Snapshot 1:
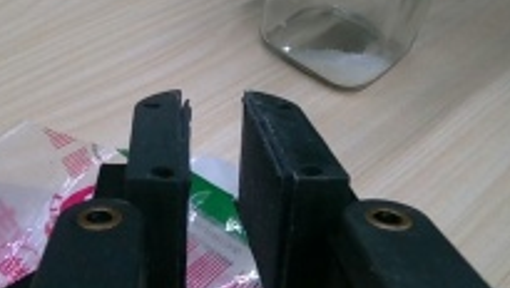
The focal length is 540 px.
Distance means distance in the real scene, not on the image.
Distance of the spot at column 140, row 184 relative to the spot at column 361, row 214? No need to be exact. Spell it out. Three centimetres.
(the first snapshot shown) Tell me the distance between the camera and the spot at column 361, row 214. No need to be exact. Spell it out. Eight centimetres.
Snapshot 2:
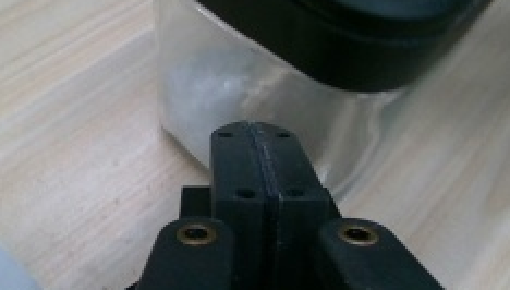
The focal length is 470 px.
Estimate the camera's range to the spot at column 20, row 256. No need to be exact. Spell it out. Fourteen centimetres.
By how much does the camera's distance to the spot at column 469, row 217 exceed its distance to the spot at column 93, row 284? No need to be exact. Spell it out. Three centimetres.
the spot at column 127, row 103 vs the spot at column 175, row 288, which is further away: The spot at column 127, row 103.
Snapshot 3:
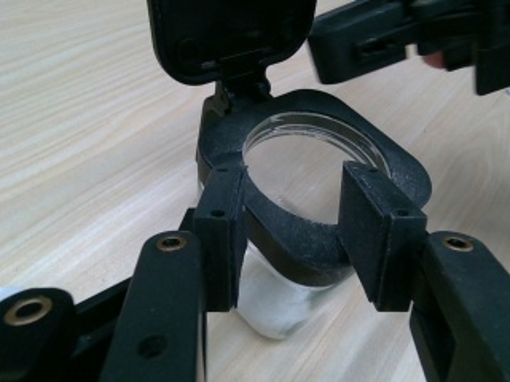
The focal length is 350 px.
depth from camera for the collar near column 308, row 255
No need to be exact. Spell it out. Eleven centimetres.
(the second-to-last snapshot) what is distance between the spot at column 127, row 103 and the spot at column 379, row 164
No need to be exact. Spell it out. Ten centimetres.
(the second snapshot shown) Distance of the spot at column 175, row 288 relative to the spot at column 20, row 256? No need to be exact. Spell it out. Ten centimetres.
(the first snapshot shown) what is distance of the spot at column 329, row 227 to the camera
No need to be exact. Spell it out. Eight centimetres.
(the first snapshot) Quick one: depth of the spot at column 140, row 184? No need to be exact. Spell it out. Eight centimetres.
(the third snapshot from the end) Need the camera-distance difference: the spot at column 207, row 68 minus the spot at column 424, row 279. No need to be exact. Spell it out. Twenty-three centimetres.
